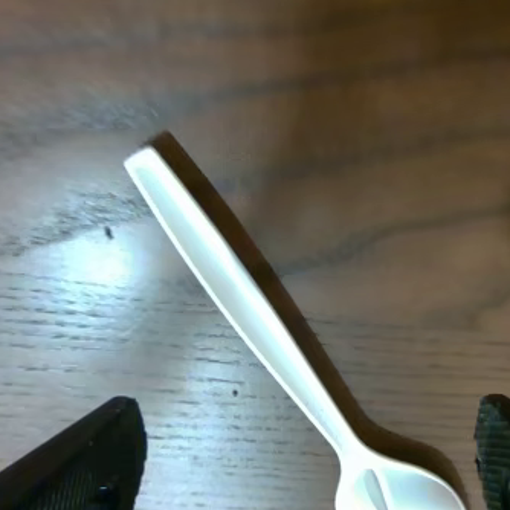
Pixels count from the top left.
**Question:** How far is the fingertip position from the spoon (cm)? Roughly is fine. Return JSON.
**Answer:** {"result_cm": 8}

